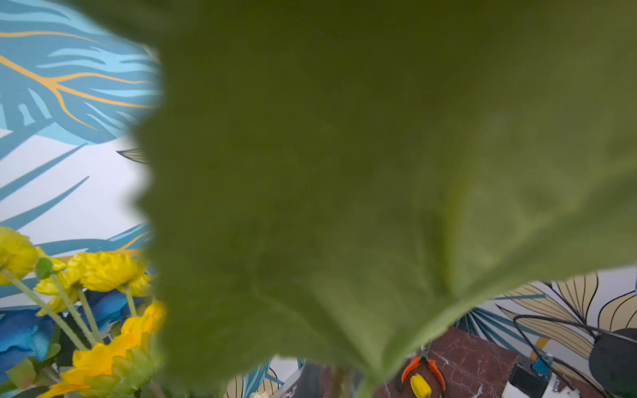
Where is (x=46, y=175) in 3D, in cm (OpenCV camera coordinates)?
(-37.3, -3.0, 39.2)

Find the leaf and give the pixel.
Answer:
[406, 152]

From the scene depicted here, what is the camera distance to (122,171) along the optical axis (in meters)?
0.449

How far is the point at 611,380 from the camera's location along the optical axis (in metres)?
0.215

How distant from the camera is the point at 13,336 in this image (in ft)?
0.745

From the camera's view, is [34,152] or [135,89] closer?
[34,152]

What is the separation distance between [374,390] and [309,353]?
20mm

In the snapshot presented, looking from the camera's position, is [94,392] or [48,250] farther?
[48,250]

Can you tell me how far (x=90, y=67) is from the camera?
0.414 m

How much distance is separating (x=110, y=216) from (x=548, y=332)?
91.2cm

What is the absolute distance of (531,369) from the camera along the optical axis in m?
0.285

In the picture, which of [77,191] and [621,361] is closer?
[621,361]

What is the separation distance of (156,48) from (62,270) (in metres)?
0.252

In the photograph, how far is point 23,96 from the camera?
0.372 m

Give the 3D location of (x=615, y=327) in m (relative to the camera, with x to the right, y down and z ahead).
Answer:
(0.590, 0.239, 0.502)

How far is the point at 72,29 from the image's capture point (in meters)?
0.398

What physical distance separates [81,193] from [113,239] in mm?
78

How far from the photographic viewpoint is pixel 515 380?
11.17 inches
